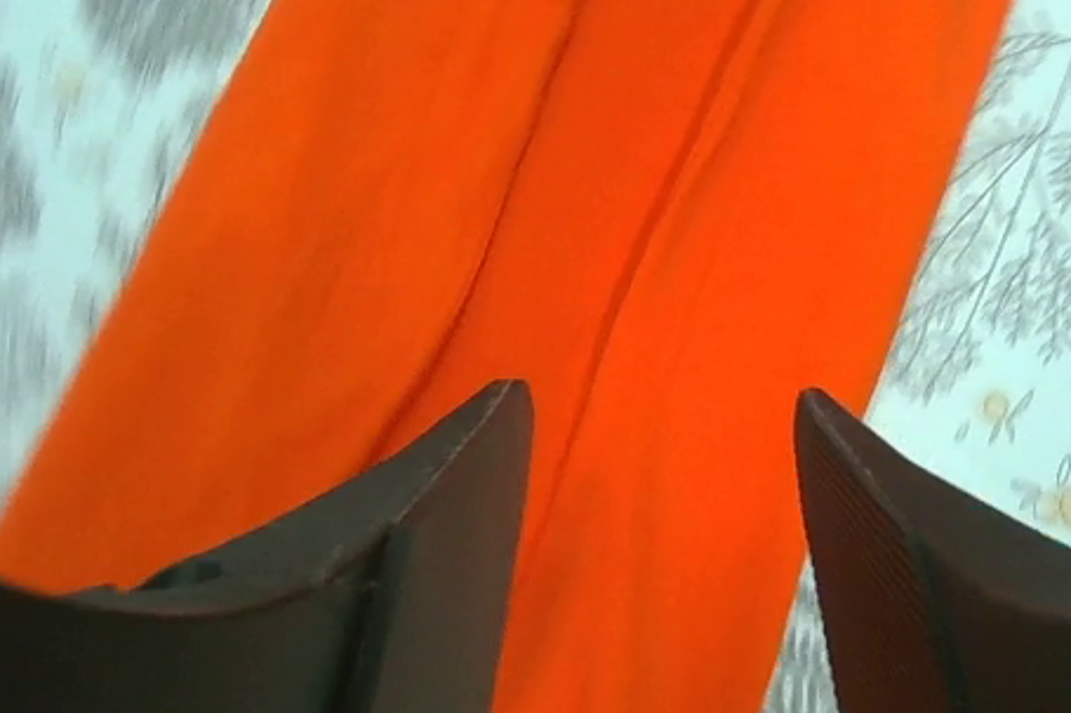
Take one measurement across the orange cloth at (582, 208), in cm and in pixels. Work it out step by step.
Real size ~ 23.1 cm
Endpoints: (230, 84), (894, 319)
Size in pixels = sqrt((894 - 230)**2 + (319 - 84)**2) = 704 px
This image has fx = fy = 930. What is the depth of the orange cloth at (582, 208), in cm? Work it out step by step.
Distance from the camera = focal length * real size / size in pixels = 930 * 23.1 / 704 = 30.5 cm
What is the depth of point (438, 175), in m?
0.306
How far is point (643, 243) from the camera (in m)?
0.307
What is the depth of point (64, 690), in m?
0.041
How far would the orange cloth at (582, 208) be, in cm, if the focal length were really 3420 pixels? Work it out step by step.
Distance from the camera = focal length * real size / size in pixels = 3420 * 23.1 / 704 = 112.2 cm
